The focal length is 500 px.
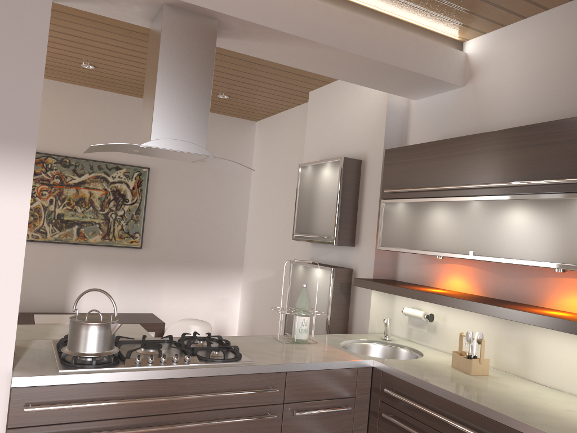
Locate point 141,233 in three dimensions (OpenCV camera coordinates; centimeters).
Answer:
(-144, 16, 490)

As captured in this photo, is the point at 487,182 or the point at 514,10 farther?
the point at 514,10

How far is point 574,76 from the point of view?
2.30 meters

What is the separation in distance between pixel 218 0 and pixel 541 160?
5.02ft

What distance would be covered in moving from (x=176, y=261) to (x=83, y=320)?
3120 millimetres

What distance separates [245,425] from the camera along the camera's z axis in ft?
7.13

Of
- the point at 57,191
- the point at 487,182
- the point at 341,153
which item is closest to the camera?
the point at 487,182

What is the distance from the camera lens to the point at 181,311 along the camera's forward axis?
5.11m

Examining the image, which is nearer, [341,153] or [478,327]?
[478,327]

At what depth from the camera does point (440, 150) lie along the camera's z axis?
257 centimetres

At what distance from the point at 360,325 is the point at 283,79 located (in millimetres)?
1970

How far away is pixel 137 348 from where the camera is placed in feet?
7.00

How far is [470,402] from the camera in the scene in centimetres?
196

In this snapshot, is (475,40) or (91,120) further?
(91,120)

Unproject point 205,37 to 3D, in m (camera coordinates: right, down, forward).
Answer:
(-0.37, -0.80, 2.23)

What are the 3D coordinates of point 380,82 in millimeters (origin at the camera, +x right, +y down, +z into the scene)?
(538, -789, 2935)

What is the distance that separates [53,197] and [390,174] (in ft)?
10.4

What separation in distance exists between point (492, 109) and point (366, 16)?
0.84 metres

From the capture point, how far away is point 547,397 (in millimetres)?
2103

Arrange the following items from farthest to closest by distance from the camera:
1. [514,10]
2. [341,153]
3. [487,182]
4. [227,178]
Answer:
1. [227,178]
2. [341,153]
3. [514,10]
4. [487,182]

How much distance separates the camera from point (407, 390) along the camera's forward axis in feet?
7.45

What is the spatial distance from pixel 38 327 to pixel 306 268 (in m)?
1.83

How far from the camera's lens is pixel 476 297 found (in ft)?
8.30
